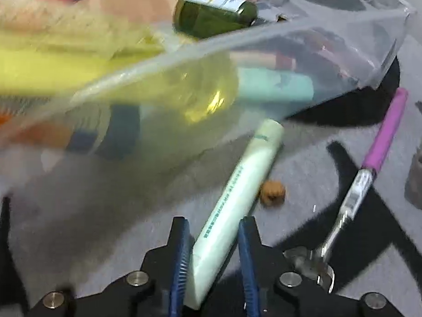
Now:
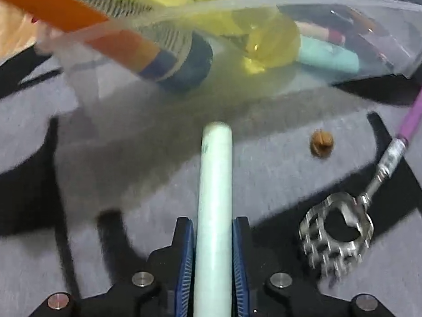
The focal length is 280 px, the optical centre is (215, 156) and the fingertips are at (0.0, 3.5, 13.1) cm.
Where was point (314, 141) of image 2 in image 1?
[263, 192]
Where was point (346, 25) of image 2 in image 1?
[297, 46]
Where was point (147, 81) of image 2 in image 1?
[79, 155]
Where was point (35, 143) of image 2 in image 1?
out of view
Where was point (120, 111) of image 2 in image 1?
[61, 186]
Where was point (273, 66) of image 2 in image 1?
[212, 113]
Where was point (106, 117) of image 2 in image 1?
[48, 195]
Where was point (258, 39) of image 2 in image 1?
[187, 91]
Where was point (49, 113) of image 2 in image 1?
[3, 189]
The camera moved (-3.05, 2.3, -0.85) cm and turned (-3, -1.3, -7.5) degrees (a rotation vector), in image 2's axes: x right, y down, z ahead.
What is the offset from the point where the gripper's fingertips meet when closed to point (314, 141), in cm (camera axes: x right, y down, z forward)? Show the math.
Match in image 1: (263, 192)
Lens distortion: too large to triangulate
Estimated depth ~ 14.9 cm
Right of the camera ~ 5.5 cm
Down from the camera ~ -0.8 cm
From the fingertips = (right, down, depth) - fingertips = (5.5, -0.8, 14.9) - (0.0, 3.5, 13.1) = (5.5, -4.3, 1.8) cm
If I closed now, would that point be between the fingertips? no
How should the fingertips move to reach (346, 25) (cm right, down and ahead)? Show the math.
Match in image 1: (297, 46)
Lens distortion: too large to triangulate
Estimated depth ~ 12.5 cm
Right of the camera ~ 7.0 cm
Down from the camera ~ -6.9 cm
From the fingertips = (right, down, depth) - fingertips = (7.0, -6.9, 12.5) - (0.0, 3.5, 13.1) = (7.0, -10.4, -0.6) cm
If I closed now, would that point be between the fingertips? no
